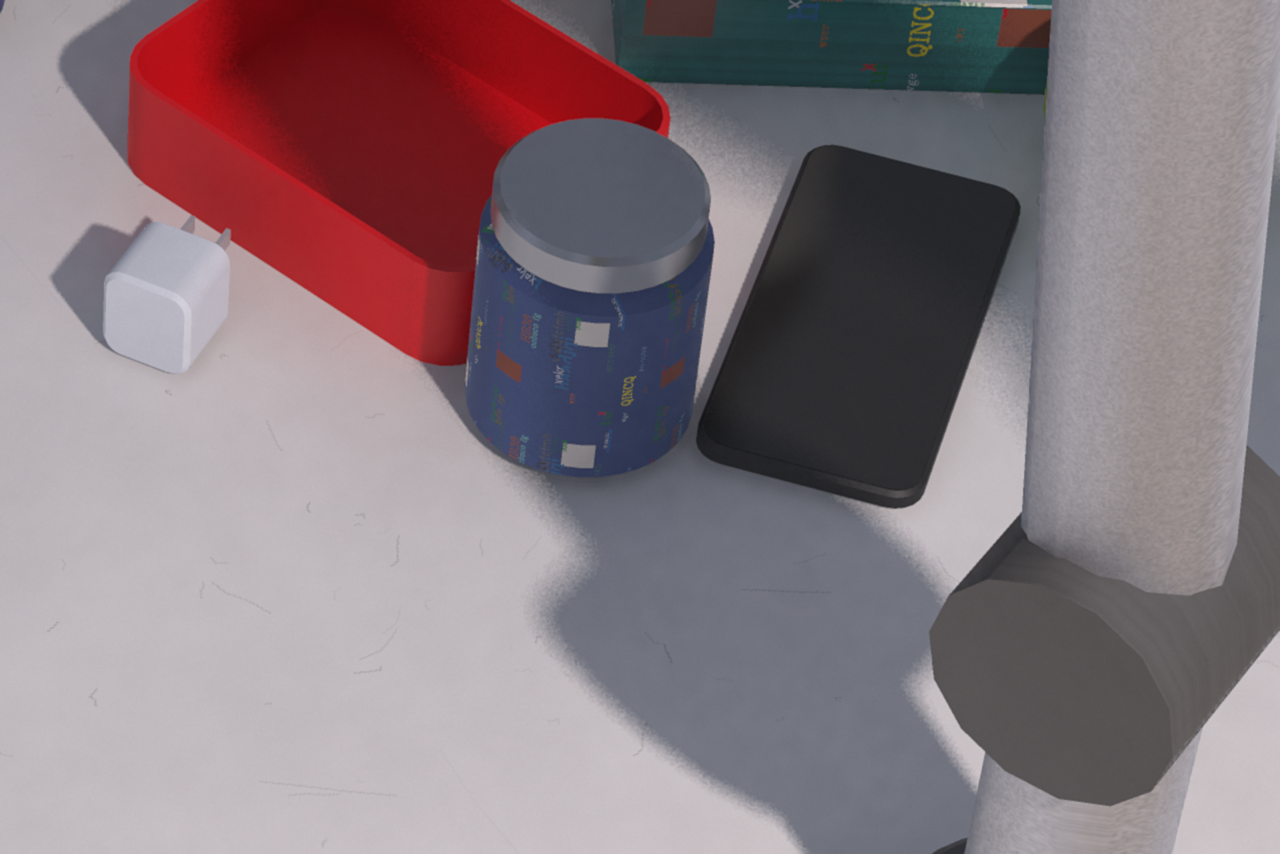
What's the distance to the tray at [361, 139] from the camera position? Answer: 1.78 m
Distance of the phone at [860, 327] from camera < 3 m? (Y/N) Answer: Y
Could you work out the distance between the phone at [860, 327] and the jar at [590, 298]? Answer: 0.14 m
Is it more than 4 m from the camera to the jar at [590, 298]? (Y/N) Answer: N
How far does the tray at [361, 139] sit from point [886, 143]? Answer: 0.18 m
From the charger at [167, 296], how far is point [718, 460]? Answer: 0.18 m
